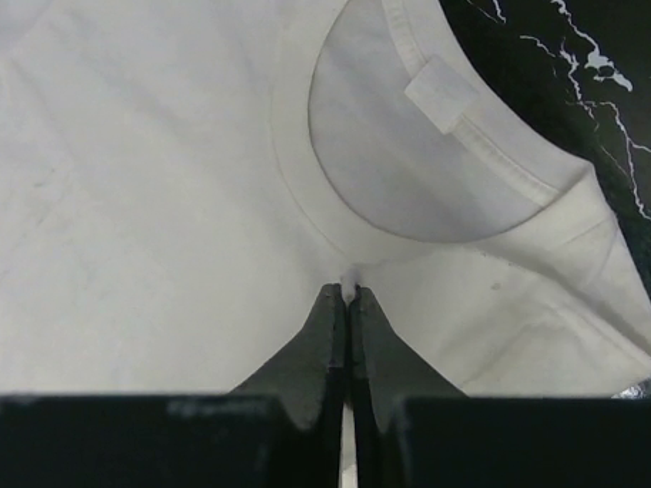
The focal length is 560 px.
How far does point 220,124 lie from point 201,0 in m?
0.070

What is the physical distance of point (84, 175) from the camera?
0.348 m

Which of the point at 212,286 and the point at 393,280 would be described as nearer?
the point at 393,280

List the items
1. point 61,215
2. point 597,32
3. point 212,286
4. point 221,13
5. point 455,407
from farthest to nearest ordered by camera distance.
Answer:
1. point 61,215
2. point 212,286
3. point 221,13
4. point 597,32
5. point 455,407

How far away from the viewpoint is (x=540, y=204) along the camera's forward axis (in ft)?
0.906

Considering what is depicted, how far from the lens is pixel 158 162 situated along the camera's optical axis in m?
0.333

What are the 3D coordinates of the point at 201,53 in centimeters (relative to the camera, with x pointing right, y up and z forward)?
(-7.0, 10.9, 31.7)

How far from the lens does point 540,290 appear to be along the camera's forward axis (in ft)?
0.878

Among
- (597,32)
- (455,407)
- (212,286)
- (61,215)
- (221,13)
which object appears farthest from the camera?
(61,215)

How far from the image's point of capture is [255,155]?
12.45 inches

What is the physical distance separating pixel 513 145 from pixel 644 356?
4.69 inches

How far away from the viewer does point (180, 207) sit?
0.333 meters

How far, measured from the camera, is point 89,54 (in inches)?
13.26

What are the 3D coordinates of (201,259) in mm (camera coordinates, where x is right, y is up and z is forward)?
(-73, -9, 334)

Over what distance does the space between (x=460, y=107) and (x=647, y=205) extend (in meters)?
0.103

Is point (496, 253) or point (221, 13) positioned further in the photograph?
point (221, 13)

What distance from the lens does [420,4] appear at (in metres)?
0.280

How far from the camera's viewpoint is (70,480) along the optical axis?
32mm

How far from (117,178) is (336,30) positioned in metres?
0.159

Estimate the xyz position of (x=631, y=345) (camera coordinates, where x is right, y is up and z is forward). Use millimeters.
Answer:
(146, -48, 258)

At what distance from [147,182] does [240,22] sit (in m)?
0.109

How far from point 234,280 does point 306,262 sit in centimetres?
4.6

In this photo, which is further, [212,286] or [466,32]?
[212,286]
